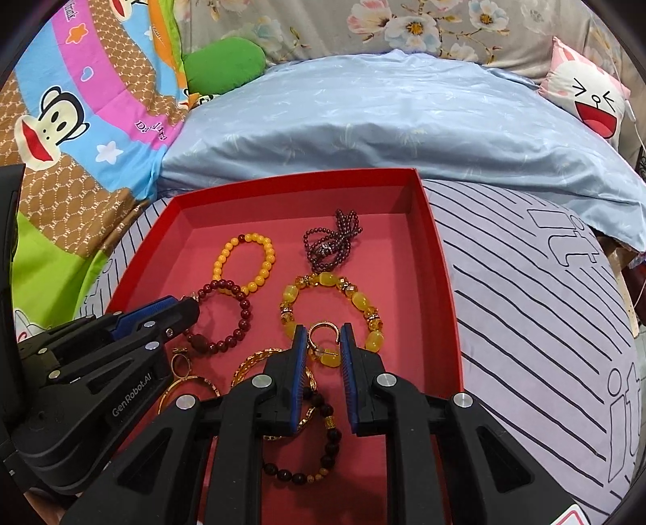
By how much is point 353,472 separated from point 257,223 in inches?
8.78

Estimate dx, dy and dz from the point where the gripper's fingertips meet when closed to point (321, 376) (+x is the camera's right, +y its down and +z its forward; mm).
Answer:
(-3, 28, 16)

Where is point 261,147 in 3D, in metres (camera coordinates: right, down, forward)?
(-0.094, -0.186, 0.332)

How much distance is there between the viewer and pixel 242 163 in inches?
14.07

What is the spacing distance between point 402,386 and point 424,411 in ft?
0.043

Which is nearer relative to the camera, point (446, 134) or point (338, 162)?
point (446, 134)

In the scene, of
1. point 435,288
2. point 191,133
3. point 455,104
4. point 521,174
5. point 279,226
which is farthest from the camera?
point 191,133

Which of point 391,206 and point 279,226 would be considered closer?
point 391,206

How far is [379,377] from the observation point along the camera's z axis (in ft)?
0.255

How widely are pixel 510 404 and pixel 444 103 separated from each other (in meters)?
0.450

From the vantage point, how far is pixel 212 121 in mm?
426

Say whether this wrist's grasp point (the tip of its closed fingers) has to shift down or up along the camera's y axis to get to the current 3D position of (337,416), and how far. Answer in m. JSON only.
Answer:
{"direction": "down", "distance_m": 0.048}

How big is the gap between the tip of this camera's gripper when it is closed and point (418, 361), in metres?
0.060

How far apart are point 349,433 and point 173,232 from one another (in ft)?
0.798

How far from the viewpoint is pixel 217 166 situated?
1.184 ft

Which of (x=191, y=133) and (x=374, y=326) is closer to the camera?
(x=374, y=326)

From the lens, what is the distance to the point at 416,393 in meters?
0.070

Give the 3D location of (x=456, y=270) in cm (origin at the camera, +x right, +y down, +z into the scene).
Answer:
(10.1, -0.1, 17.1)

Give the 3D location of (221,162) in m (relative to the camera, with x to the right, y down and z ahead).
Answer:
(-0.168, -0.178, 0.356)

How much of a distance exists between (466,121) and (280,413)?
404mm

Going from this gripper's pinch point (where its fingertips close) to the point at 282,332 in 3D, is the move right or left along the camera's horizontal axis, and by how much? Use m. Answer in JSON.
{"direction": "left", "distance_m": 0.030}

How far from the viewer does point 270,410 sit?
2.70 inches

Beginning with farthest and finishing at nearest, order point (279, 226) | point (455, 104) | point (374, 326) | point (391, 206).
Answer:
point (455, 104) → point (279, 226) → point (391, 206) → point (374, 326)

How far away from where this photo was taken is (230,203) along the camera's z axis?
227mm

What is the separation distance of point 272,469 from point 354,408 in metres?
0.081

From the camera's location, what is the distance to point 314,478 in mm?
101

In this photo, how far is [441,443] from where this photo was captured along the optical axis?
62mm
